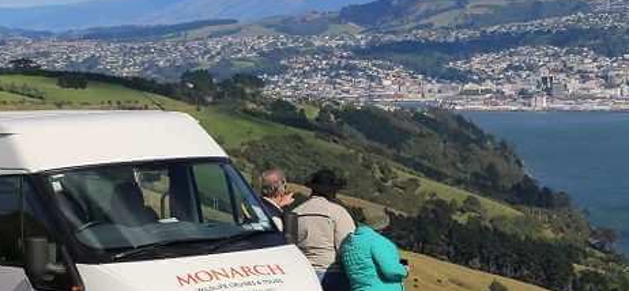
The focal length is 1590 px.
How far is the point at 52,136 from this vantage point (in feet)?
36.6

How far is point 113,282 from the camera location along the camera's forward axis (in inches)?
406

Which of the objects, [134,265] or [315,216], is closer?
[134,265]

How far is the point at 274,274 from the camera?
10745 millimetres

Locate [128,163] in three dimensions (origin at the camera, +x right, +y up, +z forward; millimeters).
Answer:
(-1289, -129, 11200)

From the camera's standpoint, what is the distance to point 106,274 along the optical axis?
10.4m

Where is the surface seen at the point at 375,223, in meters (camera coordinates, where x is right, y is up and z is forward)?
(0.51, -0.66, 13.32)

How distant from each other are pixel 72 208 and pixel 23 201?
0.40 meters

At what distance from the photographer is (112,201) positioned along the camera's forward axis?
10960mm

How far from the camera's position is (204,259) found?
10.6 meters

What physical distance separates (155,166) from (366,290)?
1.85m

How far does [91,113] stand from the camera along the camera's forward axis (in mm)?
11879

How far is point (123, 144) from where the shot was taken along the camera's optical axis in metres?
11.3

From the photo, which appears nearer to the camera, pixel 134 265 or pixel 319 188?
pixel 134 265

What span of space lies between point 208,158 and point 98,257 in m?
1.45

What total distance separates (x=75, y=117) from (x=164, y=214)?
1.06m

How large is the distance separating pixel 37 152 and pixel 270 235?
1700 millimetres

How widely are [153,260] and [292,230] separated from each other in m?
2.06

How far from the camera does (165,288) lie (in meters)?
10.3

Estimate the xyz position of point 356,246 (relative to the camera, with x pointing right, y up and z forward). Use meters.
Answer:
(0.31, -0.76, 11.88)
